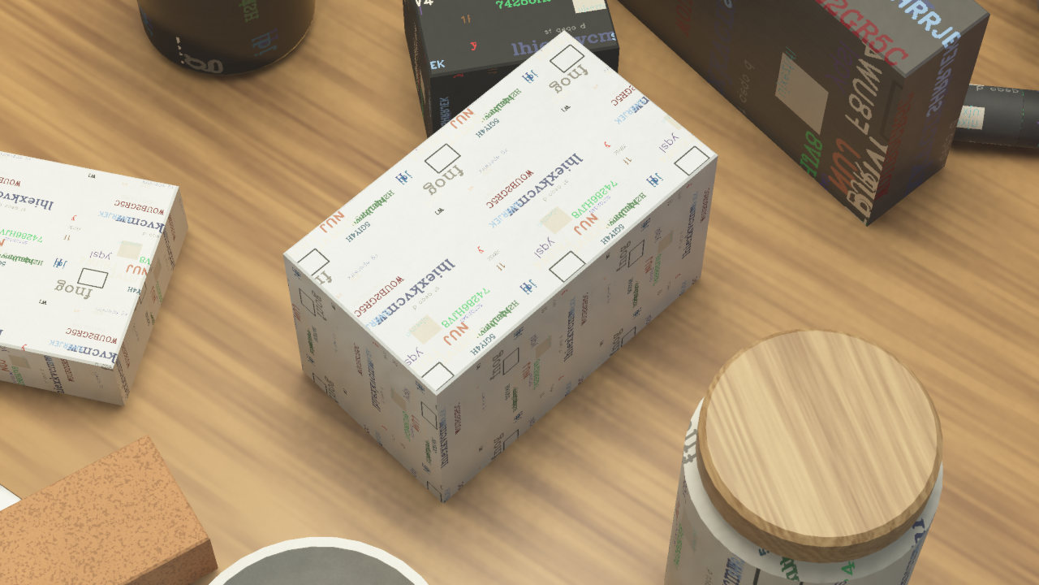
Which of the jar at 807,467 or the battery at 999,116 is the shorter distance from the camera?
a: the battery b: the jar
b
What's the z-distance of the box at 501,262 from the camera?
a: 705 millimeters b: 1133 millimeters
a
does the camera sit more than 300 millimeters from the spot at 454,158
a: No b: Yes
b
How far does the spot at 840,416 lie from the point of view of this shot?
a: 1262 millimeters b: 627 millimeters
b
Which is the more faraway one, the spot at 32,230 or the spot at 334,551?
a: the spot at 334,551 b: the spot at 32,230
b
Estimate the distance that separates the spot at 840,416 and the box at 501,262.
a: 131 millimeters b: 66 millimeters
a
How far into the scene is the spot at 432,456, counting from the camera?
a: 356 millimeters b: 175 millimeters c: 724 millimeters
c
